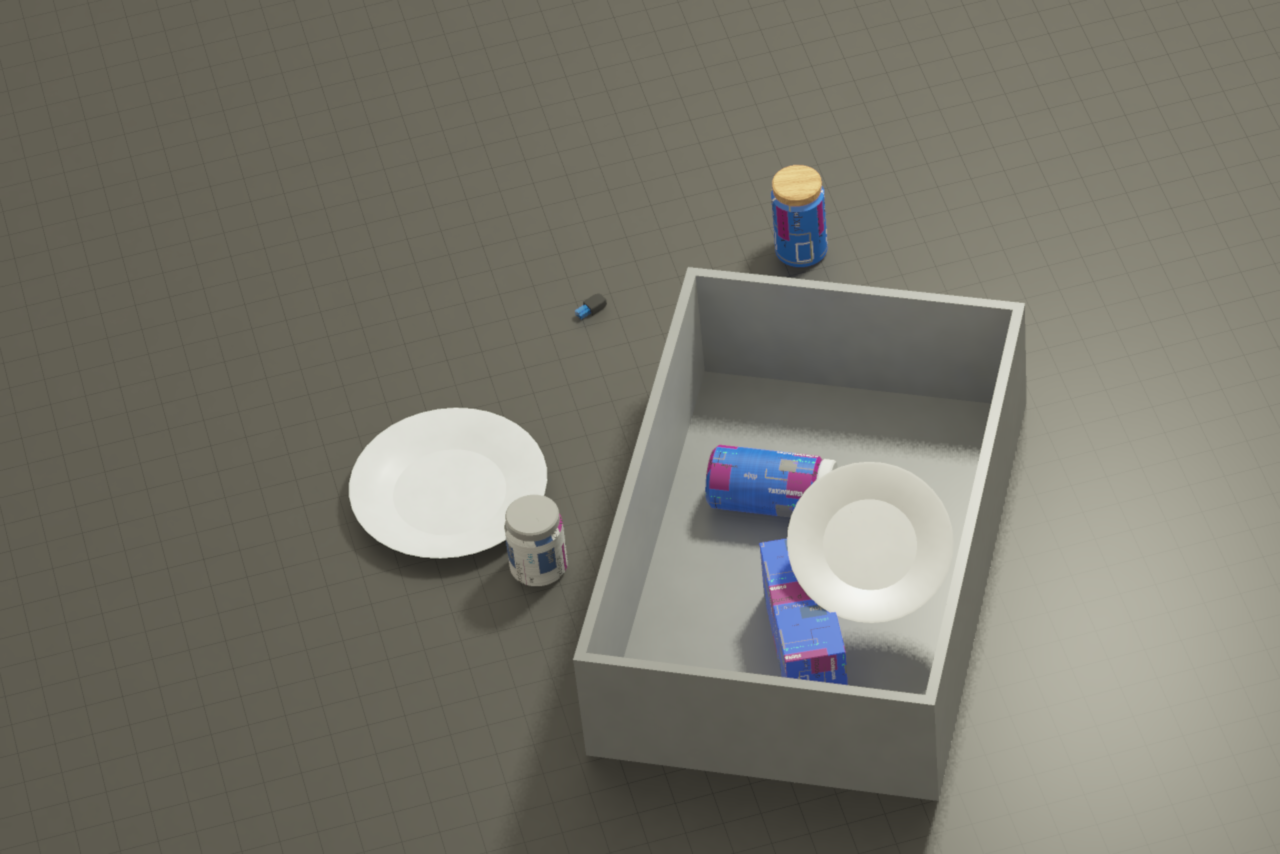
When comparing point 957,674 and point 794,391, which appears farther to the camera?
point 794,391

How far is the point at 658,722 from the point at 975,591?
0.399m

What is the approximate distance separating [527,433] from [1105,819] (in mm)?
874

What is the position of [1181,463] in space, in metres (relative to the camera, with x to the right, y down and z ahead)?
(0.632, 0.043, 5.395)

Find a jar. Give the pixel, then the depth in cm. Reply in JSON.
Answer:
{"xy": [799, 216], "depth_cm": 558.0}

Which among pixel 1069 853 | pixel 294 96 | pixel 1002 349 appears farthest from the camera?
pixel 294 96

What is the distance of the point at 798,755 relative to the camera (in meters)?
5.087

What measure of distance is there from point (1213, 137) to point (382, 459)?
1.128 m

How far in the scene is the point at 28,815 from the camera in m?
5.175

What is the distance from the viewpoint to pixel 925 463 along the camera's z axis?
5421mm

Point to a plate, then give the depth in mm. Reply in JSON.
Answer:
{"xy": [870, 542], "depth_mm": 5194}

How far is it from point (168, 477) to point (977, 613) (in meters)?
0.990

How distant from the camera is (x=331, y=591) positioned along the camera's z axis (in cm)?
536.2

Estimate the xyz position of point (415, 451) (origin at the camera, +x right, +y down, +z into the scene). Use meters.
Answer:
(-0.267, 0.029, 5.488)

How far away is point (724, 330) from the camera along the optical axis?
5.482 m

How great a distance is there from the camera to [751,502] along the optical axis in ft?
17.535

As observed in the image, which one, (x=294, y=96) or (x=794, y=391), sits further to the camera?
(x=294, y=96)

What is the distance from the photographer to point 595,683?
5.070 metres

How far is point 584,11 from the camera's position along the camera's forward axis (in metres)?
5.989
